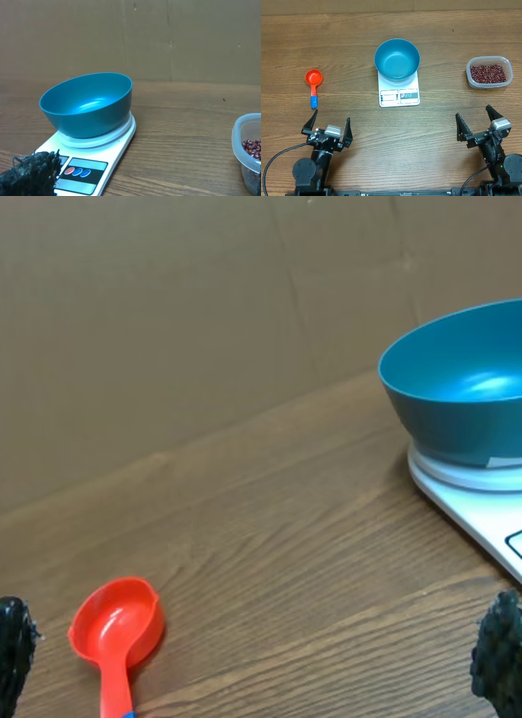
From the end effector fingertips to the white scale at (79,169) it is 27.8cm.
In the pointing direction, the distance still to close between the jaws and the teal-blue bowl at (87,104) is 32.6cm.
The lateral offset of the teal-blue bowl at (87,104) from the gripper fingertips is 16.5cm to the left.
